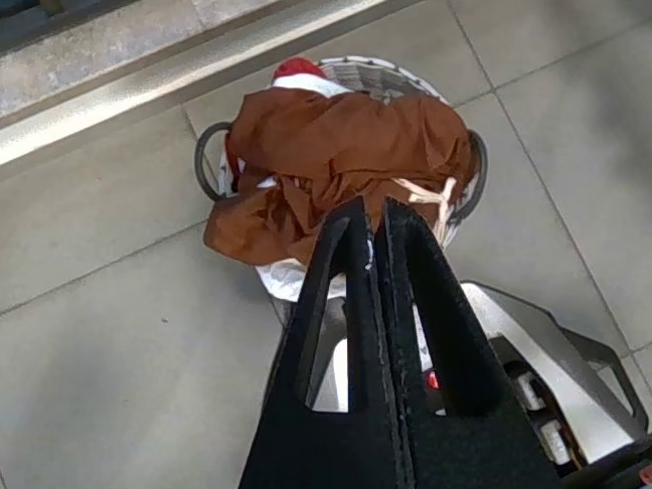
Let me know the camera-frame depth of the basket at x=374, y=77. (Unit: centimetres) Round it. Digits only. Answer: 105
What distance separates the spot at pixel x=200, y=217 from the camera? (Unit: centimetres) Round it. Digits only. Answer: 133
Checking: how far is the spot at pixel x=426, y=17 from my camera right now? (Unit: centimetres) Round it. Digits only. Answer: 139
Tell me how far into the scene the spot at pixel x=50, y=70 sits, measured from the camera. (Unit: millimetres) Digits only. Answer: 1074
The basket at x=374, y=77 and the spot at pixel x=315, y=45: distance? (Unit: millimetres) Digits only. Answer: 358
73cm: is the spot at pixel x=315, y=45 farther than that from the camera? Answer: yes
